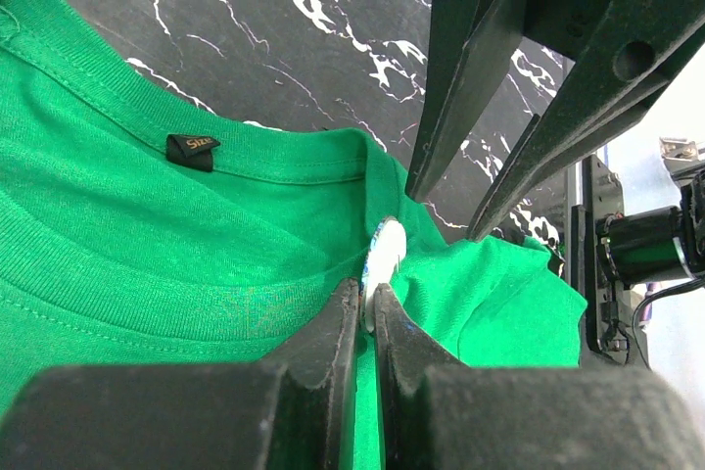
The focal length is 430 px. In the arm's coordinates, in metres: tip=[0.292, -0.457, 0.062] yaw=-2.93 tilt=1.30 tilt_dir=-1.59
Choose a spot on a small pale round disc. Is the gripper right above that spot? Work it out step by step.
Small pale round disc: at (384, 257)
Where the gripper would land: (312, 303)
Error right in the image: about 0.000 m
Error up in the image: about 0.009 m
Image right, in the arm's axes = (cos(yaw), sin(yaw)) = (cos(-2.93), sin(-2.93)) = (-0.978, -0.210)
Image up, in the arm's axes = (-sin(yaw), cos(yaw)) = (0.210, -0.978)
Move = error right * image right + error up * image up = 0.000 * (-0.978, -0.210) + 0.009 * (0.210, -0.978) = (0.002, -0.009) m
Target = tip + move = (0.292, -0.457) + (0.002, -0.009) = (0.294, -0.466) m
Length of the move = sqrt(0.002^2 + (-0.009)^2) = 0.009 m
Lined up (within 0.02 m)? 0.009 < 0.02, so yes
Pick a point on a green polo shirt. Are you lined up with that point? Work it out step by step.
Green polo shirt: at (161, 236)
Where the gripper would land: (312, 303)
Error right in the image: about -0.061 m
Error up in the image: about 0.015 m
Image right, in the arm's axes = (cos(yaw), sin(yaw)) = (cos(-2.93), sin(-2.93)) = (-0.978, -0.210)
Image up, in the arm's axes = (-sin(yaw), cos(yaw)) = (0.210, -0.978)
Move = error right * image right + error up * image up = -0.061 * (-0.978, -0.210) + 0.015 * (0.210, -0.978) = (0.063, -0.002) m
Target = tip + move = (0.292, -0.457) + (0.063, -0.002) = (0.355, -0.459) m
Length of the move = sqrt(0.063^2 + (-0.002)^2) = 0.063 m
Lined up (within 0.02 m)? 0.063 >= 0.02, so no
